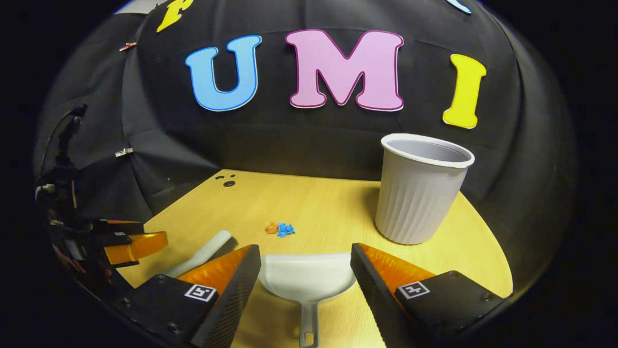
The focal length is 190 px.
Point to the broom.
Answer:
[199,253]

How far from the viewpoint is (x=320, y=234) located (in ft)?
1.427

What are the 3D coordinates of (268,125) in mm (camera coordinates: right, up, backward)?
(-143, 194, -608)

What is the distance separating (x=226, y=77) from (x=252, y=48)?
15.2 centimetres

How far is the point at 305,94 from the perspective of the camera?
0.517m

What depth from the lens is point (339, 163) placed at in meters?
0.646

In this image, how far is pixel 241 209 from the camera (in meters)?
0.541

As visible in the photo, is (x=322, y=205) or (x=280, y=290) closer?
(x=280, y=290)

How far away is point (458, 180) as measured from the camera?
10.35 inches

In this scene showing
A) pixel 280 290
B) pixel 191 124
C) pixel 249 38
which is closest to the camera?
pixel 280 290

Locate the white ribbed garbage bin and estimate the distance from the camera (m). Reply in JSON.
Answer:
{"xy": [420, 189], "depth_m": 0.296}

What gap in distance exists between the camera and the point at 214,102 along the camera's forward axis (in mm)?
580

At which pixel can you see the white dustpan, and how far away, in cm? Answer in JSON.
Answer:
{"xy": [306, 278], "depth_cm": 30.3}

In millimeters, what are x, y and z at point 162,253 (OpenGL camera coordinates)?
(-388, -246, -324)

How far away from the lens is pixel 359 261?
0.118m

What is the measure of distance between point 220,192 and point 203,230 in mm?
238

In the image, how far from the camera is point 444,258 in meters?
0.298

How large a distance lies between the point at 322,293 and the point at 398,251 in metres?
0.207

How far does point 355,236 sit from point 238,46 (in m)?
0.756

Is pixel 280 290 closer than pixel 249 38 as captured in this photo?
Yes
